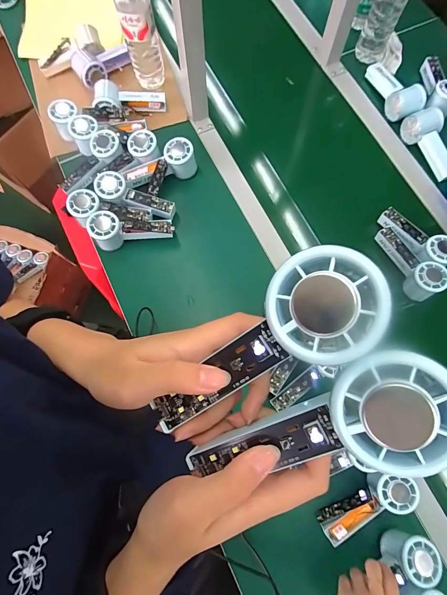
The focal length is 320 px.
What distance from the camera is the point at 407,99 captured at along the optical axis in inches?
26.17

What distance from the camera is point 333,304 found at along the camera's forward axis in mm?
151

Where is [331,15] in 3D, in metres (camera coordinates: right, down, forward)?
(0.229, -0.594, 0.682)

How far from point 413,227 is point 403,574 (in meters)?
0.550

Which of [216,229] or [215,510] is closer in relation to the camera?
[215,510]

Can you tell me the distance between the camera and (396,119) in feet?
2.250

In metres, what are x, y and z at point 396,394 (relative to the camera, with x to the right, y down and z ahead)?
(0.082, 0.046, 0.148)

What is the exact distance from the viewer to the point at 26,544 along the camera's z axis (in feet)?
0.599

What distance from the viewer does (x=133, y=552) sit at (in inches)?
7.46

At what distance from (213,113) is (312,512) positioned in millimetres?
865

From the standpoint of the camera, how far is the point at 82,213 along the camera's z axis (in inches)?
22.96

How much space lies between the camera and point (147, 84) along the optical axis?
717mm

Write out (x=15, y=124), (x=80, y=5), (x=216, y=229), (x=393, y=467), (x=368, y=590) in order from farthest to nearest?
(x=15, y=124), (x=80, y=5), (x=216, y=229), (x=368, y=590), (x=393, y=467)

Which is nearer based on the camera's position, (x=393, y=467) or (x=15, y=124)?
(x=393, y=467)

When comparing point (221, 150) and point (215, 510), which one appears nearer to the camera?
point (215, 510)

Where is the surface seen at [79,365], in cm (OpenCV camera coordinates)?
(-9.9, 4.7, 21.7)

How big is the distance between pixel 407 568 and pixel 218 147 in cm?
79.1

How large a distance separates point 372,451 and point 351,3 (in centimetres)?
85.6

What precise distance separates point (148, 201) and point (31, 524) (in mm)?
534

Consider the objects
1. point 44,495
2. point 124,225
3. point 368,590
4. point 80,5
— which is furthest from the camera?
point 80,5

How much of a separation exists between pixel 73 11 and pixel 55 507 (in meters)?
1.082

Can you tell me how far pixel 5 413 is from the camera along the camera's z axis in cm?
19.8

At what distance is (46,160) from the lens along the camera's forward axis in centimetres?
116.7
